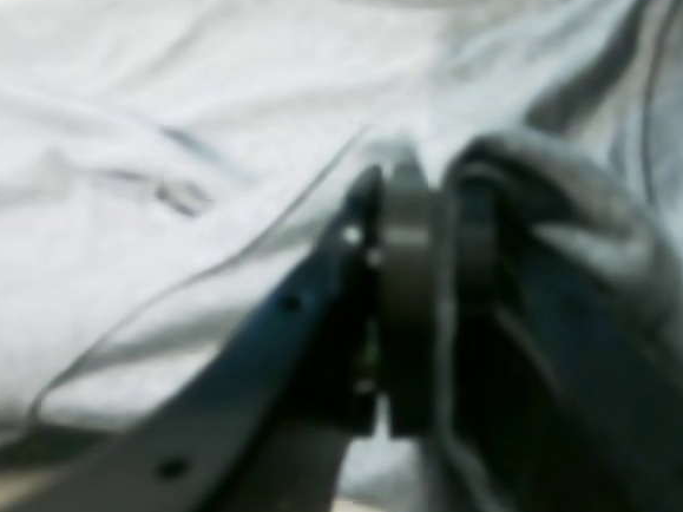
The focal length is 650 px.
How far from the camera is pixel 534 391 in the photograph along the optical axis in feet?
0.243

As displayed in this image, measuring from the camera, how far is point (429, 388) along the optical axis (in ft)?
0.318

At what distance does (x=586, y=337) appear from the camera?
7.6cm

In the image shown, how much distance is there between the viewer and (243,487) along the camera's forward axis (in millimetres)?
62

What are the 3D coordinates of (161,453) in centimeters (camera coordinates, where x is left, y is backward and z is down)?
(1.7, -6.4, 1.9)

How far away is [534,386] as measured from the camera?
7.4 centimetres

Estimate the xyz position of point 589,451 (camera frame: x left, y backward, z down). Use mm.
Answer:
(-24, -61, 19)

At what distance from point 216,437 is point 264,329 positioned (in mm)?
20

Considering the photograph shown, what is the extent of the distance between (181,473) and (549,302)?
0.049 metres

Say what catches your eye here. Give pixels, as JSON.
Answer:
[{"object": "cloth", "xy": [63, 176]}]

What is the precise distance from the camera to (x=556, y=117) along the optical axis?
0.223 m

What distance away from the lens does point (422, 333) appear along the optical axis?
0.093 meters

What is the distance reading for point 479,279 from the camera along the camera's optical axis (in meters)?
0.090
